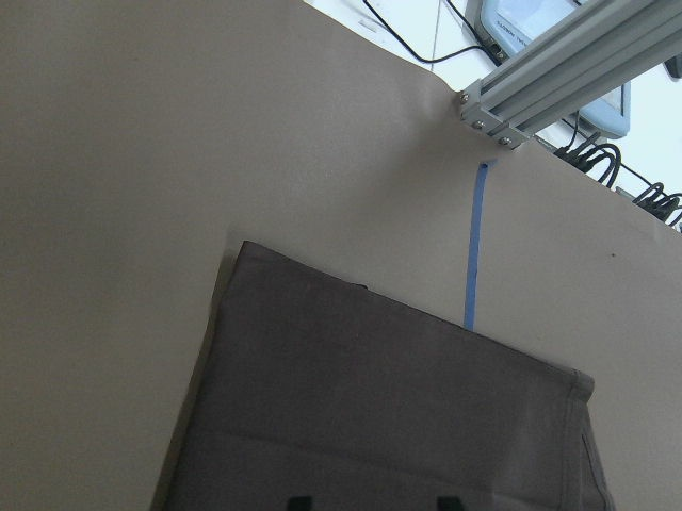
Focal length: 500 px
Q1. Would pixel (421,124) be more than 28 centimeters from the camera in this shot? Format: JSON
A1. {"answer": true}

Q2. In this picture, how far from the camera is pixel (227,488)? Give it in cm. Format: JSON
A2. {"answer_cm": 26.3}

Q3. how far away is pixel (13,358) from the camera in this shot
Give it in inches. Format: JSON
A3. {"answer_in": 9.1}

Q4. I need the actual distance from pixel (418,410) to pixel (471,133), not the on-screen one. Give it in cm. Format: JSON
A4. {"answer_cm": 24.3}

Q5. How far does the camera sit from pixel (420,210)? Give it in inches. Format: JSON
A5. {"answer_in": 15.1}

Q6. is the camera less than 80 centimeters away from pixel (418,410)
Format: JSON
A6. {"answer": true}

